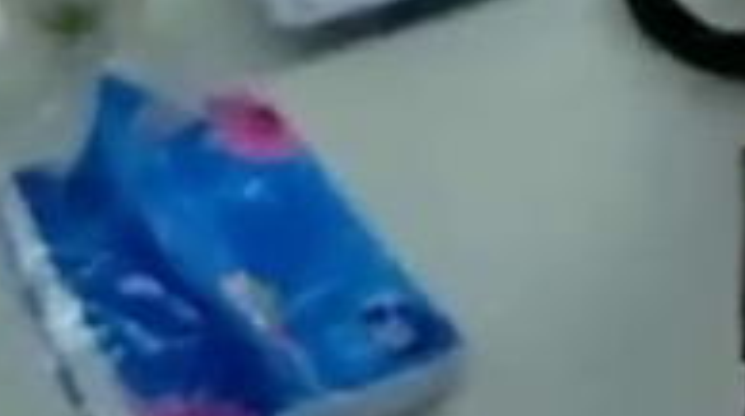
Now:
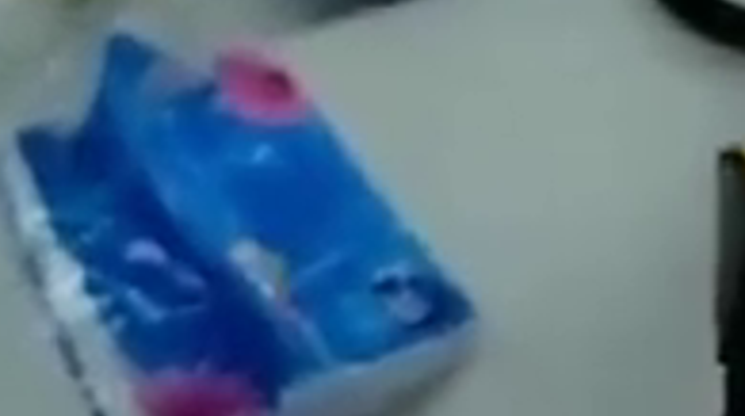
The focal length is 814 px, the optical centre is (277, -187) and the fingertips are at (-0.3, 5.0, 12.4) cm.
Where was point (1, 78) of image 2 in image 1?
out of view
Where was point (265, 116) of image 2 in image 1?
[255, 152]
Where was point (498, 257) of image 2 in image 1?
[483, 285]
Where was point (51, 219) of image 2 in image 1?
[50, 255]
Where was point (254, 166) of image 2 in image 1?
[245, 200]
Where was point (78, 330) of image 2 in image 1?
[77, 360]
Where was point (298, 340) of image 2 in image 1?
[289, 368]
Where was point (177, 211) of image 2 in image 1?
[170, 246]
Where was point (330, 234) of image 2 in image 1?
[319, 266]
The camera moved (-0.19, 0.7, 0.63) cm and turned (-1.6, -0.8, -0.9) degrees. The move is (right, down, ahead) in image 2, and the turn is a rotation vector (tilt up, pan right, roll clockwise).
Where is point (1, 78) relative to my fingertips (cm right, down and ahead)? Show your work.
Match in image 1: out of view, so can't triangulate
Depth by eye ≈ 27.6 cm
Right of the camera ≈ -10.1 cm
Down from the camera ≈ 9.7 cm
From the fingertips = (right, down, depth) - fingertips = (-10.1, 9.7, 27.6) - (-0.3, 5.0, 12.4) = (-9.8, 4.7, 15.2) cm
Between the fingers? no
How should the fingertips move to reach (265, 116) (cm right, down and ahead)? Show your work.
Match in image 1: (255, 152)
Lens distortion: too large to triangulate
Depth by eye ≈ 25.4 cm
Right of the camera ≈ -0.4 cm
Down from the camera ≈ 9.9 cm
From the fingertips = (right, down, depth) - fingertips = (-0.4, 9.9, 25.4) - (-0.3, 5.0, 12.4) = (-0.1, 4.9, 13.0) cm
Between the fingers? no
